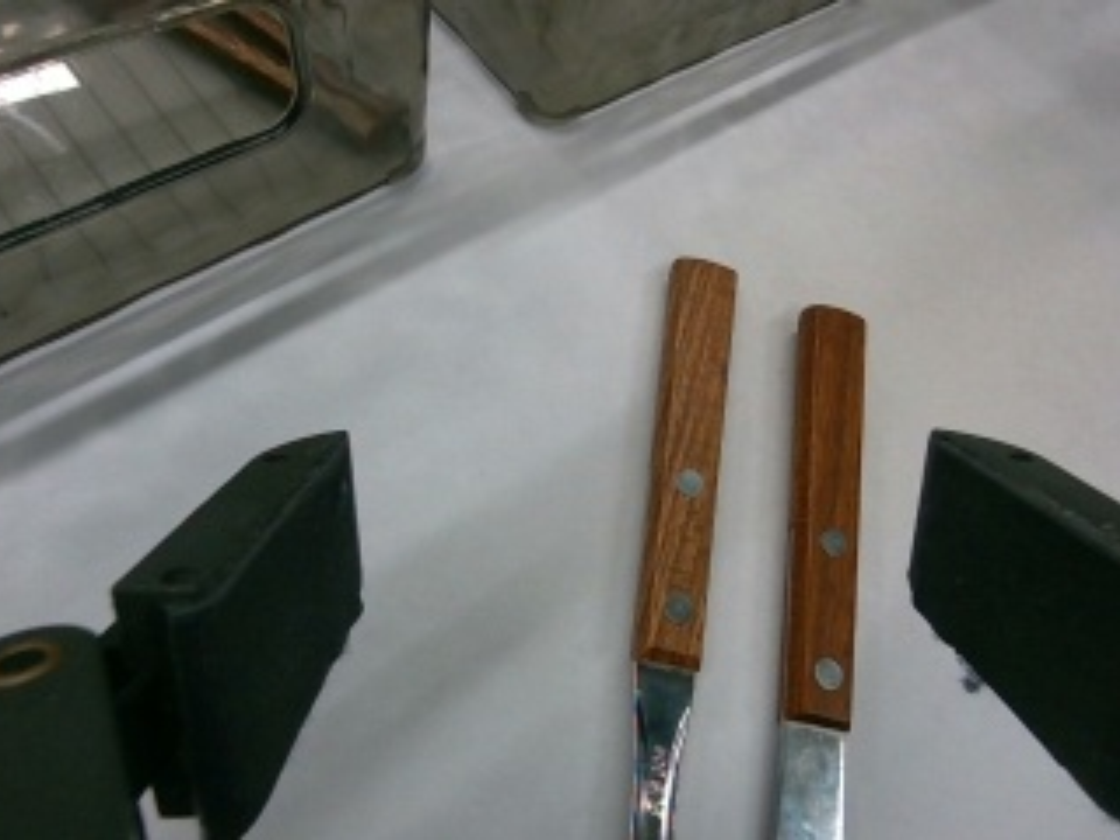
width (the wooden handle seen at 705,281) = 0.014 m.
